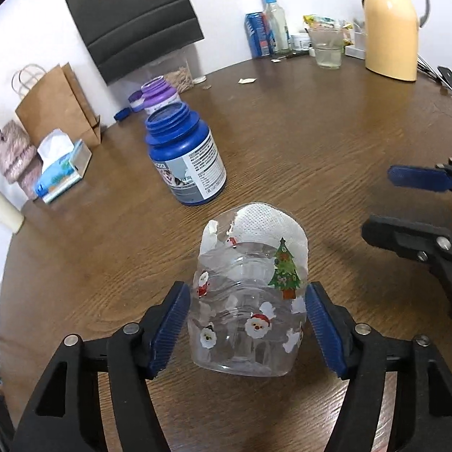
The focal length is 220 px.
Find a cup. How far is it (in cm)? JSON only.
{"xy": [247, 317], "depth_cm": 9.8}
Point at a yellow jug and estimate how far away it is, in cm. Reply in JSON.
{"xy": [391, 64], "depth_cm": 32.0}
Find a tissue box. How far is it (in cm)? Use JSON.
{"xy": [68, 170], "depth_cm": 33.2}
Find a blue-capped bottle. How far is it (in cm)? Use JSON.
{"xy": [183, 150], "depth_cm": 17.7}
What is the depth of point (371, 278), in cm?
15.2
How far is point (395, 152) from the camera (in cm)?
22.0
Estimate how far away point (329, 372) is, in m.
0.122
